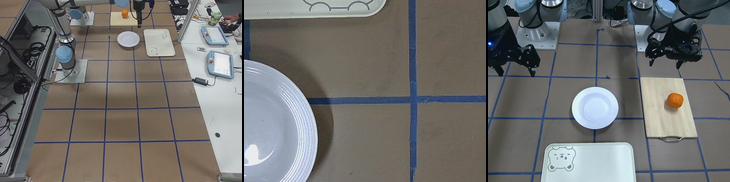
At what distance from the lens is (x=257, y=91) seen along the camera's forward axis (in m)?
0.495

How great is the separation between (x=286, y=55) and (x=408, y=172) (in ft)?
0.819

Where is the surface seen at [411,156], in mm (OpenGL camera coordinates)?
(70, -98, -507)

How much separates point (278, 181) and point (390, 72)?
22.5 centimetres

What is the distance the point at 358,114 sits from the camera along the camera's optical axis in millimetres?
507

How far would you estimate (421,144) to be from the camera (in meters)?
0.504

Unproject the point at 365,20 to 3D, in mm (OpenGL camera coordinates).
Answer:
(0, 103, -492)

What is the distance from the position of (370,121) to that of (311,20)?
0.173 metres

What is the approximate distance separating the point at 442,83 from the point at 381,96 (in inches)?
3.63

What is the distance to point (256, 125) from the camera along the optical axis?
513 mm

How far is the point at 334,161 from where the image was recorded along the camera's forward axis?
20.34 inches

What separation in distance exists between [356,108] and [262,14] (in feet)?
0.637

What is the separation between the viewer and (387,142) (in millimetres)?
508

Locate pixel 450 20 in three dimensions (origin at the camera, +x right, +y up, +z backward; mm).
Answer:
(126, 104, -482)

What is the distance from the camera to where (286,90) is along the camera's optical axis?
1.576 ft

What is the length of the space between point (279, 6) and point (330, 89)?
0.143 meters

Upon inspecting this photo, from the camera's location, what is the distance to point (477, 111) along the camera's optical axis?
49.2 centimetres

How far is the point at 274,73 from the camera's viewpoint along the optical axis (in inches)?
18.84
